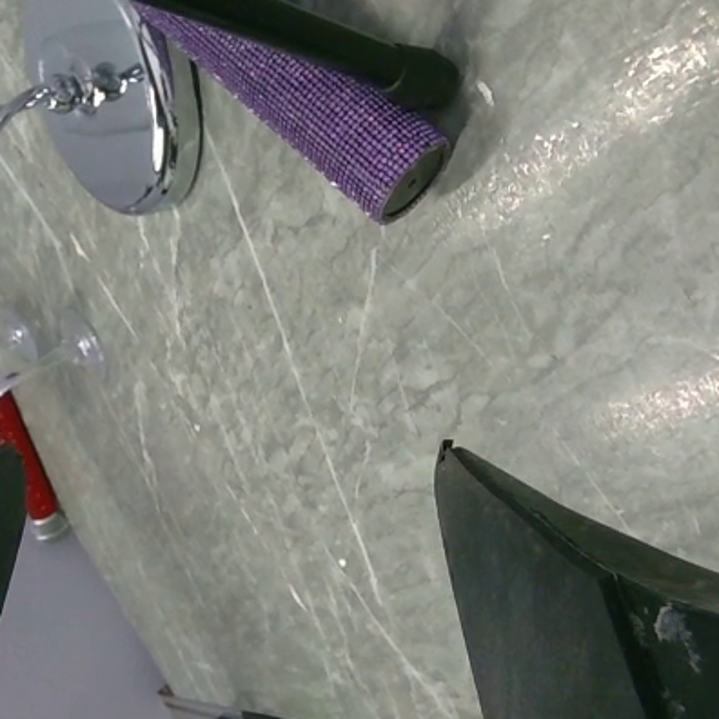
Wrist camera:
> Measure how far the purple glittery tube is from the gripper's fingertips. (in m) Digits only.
0.132
